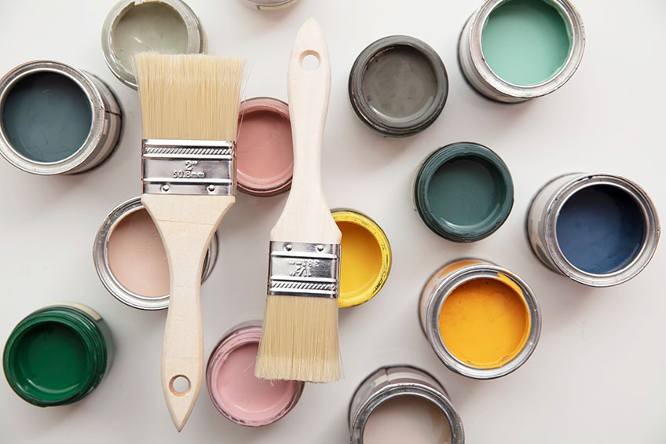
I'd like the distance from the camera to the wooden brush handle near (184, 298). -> 0.279 meters.
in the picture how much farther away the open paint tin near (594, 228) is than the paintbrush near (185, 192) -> Just about 0.047 meters.
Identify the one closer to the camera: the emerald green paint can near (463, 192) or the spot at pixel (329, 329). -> The spot at pixel (329, 329), I think.
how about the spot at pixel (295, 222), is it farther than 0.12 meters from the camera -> Yes
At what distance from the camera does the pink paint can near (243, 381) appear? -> The pink paint can near (243, 381) sits about 0.324 meters away.
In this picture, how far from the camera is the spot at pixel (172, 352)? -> Approximately 0.277 meters.
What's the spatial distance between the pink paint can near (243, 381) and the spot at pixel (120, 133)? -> About 0.166 meters.
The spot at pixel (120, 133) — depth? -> 0.337 meters, roughly.
